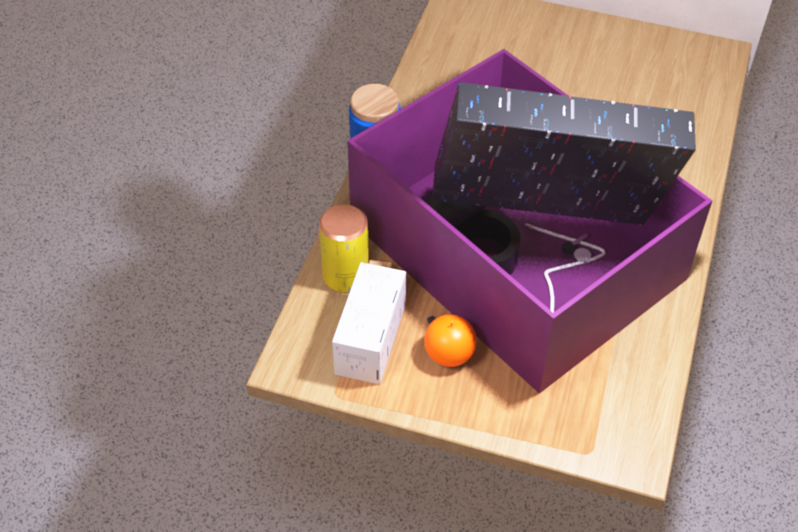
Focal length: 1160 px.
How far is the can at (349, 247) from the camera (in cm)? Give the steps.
True size ≈ 6.4 cm
Opposite edges: (321, 249), (367, 247)
Size in the image = √((367 − 321)² + (249 − 247)²) = 46 px
Distance from the camera = focal length × true size ÷ size in the image = 1160 × 6.4 ÷ 46 = 161.4 cm
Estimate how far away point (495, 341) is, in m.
1.561
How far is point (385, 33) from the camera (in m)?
2.940
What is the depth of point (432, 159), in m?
1.767
